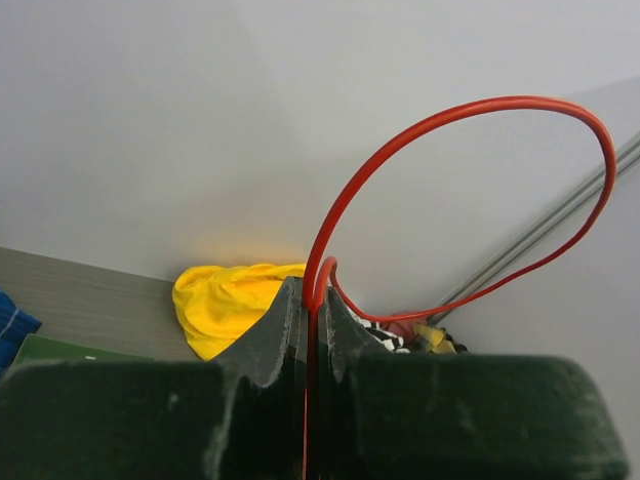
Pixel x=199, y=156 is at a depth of 65.2 cm.
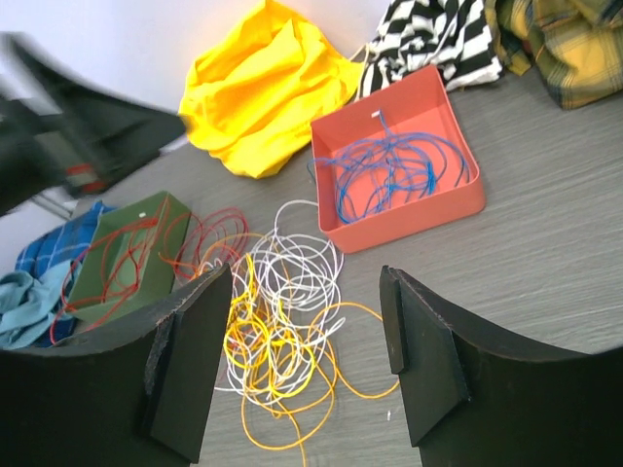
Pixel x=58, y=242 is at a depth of 76.8 cm.
